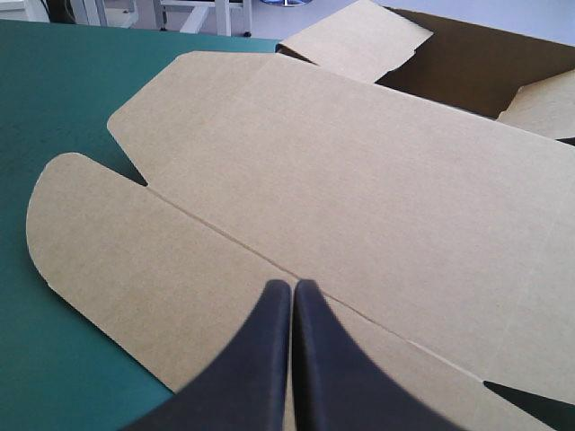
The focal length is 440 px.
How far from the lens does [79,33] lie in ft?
2.31

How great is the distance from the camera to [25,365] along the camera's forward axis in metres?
0.28

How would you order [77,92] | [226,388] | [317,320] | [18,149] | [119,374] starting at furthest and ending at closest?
[77,92]
[18,149]
[119,374]
[317,320]
[226,388]

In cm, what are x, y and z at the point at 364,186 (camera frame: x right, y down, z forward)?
(5.8, -0.6, 32.8)

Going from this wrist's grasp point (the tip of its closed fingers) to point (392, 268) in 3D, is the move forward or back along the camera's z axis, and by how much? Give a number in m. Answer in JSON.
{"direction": "forward", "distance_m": 0.165}

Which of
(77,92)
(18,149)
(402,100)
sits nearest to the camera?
(402,100)

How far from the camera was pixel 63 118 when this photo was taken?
51.1 cm

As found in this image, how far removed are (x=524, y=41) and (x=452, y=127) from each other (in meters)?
0.21

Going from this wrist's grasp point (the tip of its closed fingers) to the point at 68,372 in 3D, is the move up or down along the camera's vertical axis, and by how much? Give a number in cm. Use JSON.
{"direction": "down", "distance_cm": 7.8}

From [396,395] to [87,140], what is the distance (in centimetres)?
47.8

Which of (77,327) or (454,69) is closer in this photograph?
(77,327)

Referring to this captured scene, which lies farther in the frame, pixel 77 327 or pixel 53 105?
pixel 53 105

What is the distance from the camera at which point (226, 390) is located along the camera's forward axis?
0.07m

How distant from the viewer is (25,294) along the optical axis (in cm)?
32.0

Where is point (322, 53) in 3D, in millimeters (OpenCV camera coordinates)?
(37, -141, 444)

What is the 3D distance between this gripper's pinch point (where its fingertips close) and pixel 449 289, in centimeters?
18.5

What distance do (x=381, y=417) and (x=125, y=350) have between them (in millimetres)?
263

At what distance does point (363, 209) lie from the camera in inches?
12.47

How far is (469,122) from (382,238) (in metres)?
0.13

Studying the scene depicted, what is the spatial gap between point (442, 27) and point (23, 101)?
498 mm

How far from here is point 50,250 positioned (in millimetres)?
337

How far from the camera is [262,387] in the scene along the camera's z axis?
0.232 feet

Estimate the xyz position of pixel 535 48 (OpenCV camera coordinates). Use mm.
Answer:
(265, -156, 475)

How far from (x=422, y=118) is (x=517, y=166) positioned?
0.08 meters

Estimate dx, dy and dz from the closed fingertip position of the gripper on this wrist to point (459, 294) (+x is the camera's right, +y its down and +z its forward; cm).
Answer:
(10.4, 2.9, 15.0)

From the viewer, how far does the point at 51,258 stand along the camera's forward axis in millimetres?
334

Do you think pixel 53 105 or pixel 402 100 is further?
pixel 53 105
